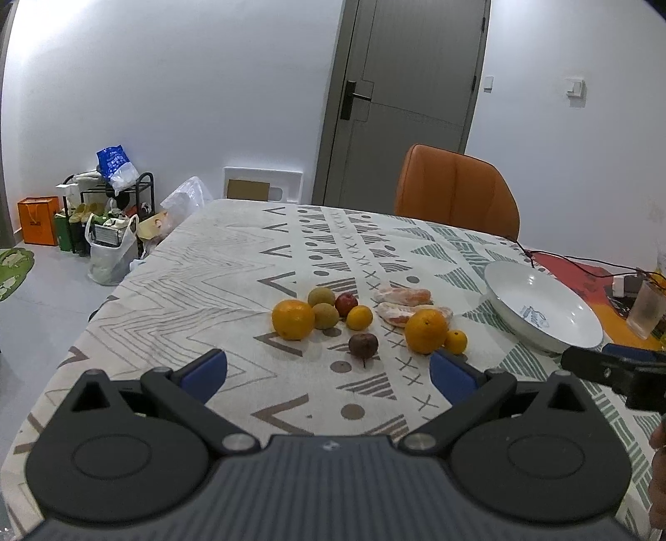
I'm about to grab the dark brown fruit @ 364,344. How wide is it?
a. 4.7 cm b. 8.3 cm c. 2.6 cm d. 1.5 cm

c

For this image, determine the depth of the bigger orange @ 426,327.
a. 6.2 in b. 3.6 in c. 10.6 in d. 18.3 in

c

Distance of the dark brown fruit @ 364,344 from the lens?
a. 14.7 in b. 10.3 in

b

